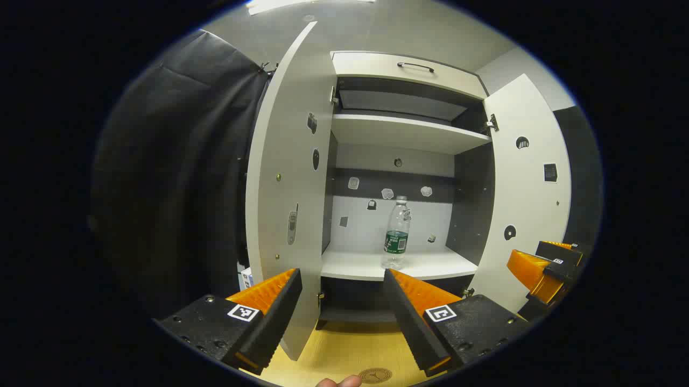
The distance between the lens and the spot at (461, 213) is 21.3 in.
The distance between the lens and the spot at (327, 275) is 15.4 in.
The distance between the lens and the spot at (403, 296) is 3.7 in.
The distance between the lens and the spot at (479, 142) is 15.9 in.
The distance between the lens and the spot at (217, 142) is 21.3 in.
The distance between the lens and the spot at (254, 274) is 5.2 in.
